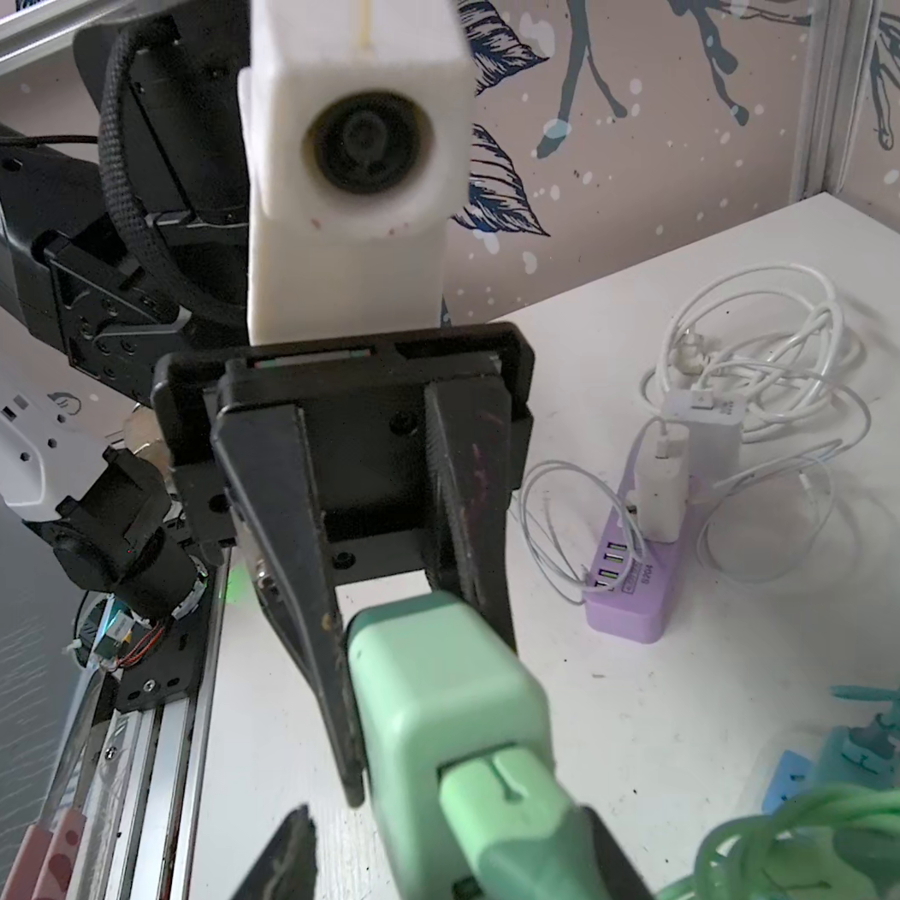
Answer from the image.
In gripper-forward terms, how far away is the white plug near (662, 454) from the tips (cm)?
26.8
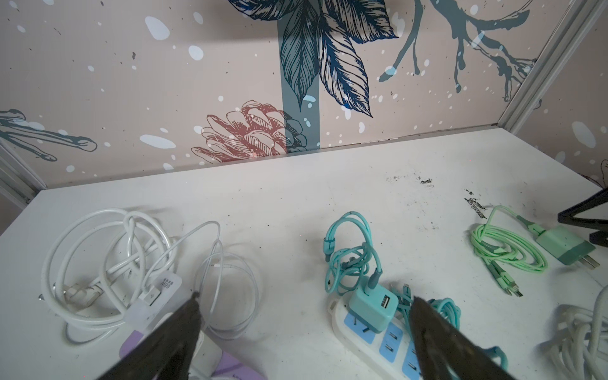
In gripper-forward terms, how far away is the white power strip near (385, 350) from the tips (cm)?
6.3
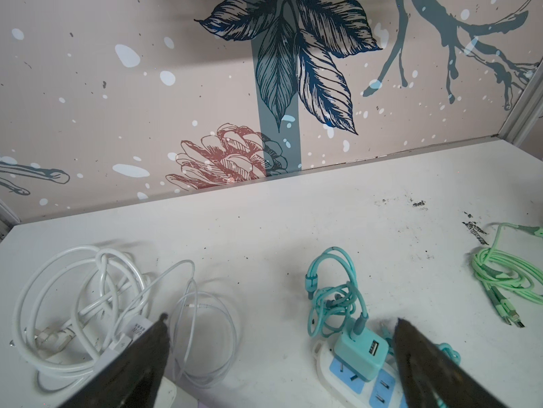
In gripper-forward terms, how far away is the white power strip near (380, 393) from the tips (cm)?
5.5
